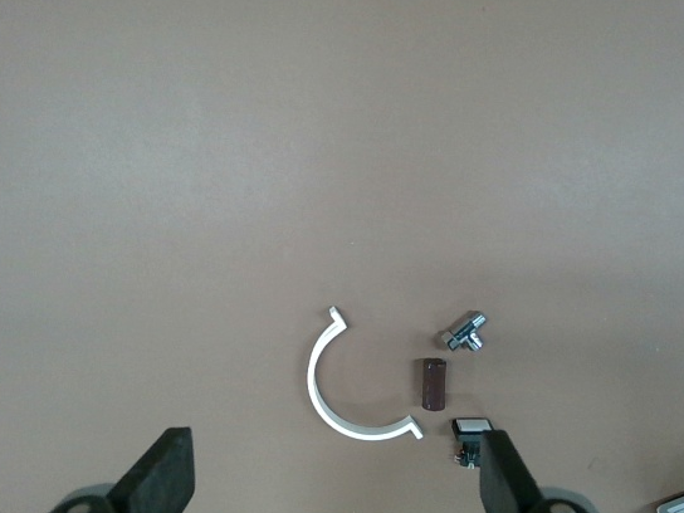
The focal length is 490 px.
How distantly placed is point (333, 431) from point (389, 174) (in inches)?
13.25

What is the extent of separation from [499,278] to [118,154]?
0.49m

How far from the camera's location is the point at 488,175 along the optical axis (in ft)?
1.96

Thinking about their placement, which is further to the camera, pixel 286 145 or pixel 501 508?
pixel 286 145

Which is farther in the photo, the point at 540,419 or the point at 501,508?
the point at 540,419

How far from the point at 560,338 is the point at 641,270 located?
13.7 centimetres

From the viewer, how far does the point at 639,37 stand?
58.3 cm

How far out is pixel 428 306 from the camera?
2.008 ft

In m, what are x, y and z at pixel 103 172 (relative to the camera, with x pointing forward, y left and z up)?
(0.599, 0.284, 0.100)

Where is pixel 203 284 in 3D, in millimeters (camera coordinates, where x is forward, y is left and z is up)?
(610, 171, -35)

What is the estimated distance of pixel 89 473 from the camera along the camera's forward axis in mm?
632

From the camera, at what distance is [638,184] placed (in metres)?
0.60

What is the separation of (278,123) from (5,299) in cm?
39.8

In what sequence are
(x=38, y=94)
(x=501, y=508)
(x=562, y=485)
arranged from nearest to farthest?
(x=501, y=508) < (x=38, y=94) < (x=562, y=485)

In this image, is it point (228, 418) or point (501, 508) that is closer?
point (501, 508)

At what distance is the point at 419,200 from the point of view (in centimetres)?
60.1

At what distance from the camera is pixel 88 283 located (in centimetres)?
61.1

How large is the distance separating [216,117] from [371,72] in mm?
192

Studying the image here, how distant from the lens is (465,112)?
0.59 m

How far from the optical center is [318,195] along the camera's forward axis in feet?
1.97

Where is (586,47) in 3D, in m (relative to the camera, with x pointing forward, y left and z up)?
(0.584, -0.299, 0.256)

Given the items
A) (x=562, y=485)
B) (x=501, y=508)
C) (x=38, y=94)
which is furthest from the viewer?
(x=562, y=485)

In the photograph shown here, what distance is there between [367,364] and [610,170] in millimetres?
392
